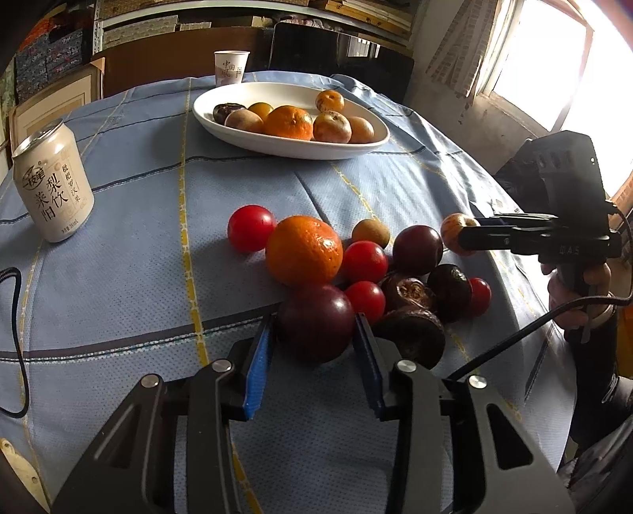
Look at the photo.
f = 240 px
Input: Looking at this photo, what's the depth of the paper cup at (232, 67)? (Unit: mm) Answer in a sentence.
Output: The depth of the paper cup at (232, 67) is 340 mm.
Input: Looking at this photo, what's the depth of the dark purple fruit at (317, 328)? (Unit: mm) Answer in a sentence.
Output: The depth of the dark purple fruit at (317, 328) is 104 mm.
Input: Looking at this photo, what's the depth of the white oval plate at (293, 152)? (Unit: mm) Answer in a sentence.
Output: The depth of the white oval plate at (293, 152) is 207 mm.
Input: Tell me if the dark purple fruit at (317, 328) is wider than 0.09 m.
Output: nope
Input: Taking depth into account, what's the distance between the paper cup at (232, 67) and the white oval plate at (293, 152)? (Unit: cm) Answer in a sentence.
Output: The straight-line distance between the paper cup at (232, 67) and the white oval plate at (293, 152) is 33.4 cm.
